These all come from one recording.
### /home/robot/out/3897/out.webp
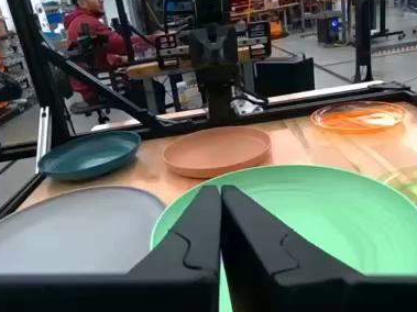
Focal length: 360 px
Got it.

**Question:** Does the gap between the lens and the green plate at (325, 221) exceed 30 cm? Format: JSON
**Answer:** {"value": true}

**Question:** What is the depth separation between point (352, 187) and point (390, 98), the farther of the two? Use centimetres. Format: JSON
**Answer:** {"value_cm": 33.1}

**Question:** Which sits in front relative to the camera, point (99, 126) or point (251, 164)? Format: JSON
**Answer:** {"value": "point (251, 164)"}

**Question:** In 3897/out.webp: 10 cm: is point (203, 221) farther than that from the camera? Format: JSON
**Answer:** {"value": false}

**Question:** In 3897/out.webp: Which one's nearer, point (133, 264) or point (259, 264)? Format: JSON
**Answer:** {"value": "point (259, 264)"}

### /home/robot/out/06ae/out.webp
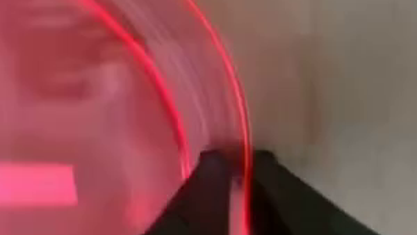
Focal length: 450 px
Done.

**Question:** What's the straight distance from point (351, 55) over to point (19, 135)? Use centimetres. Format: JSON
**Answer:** {"value_cm": 7.5}

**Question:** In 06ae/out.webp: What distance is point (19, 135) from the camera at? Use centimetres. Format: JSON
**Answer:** {"value_cm": 10.2}

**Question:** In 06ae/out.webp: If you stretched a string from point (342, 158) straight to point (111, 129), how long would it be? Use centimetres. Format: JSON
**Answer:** {"value_cm": 5.2}

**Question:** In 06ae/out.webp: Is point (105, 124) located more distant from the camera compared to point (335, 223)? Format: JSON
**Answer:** {"value": true}

